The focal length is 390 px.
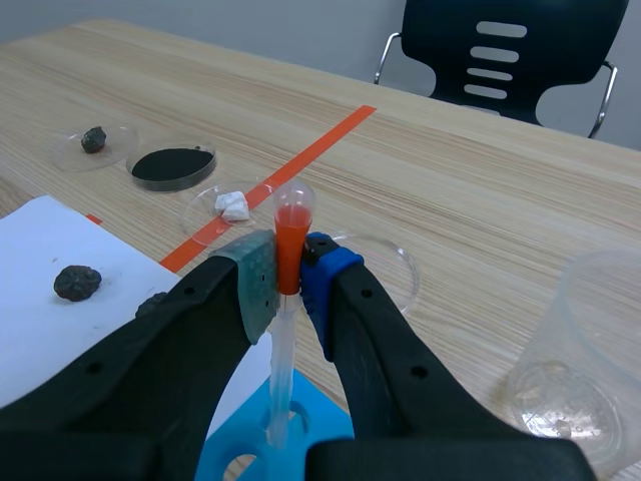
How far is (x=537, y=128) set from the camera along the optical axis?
0.442m

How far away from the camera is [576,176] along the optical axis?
0.377 metres

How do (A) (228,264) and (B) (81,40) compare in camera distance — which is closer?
(A) (228,264)

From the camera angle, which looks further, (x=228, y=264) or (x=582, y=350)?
(x=582, y=350)

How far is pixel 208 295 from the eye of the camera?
8.4cm

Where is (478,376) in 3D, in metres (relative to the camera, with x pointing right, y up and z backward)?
(0.093, -0.084, -0.238)

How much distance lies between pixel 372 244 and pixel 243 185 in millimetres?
142

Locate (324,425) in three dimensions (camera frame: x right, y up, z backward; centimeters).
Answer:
(-0.1, -9.9, -20.7)

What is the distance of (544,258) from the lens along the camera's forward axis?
30.5 cm

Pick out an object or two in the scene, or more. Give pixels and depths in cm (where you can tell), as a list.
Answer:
- dropper (294, 215): 10.9 cm
- clear beaker (592, 361)

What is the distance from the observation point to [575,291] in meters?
0.184

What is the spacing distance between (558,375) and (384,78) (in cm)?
106.7

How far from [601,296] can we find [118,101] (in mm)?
564

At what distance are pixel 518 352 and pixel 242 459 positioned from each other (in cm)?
17.8

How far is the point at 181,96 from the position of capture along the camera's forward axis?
522mm

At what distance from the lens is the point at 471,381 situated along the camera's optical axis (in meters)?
0.236

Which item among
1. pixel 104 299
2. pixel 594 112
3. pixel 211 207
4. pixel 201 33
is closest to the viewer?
pixel 104 299

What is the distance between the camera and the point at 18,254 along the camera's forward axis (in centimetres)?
31.8
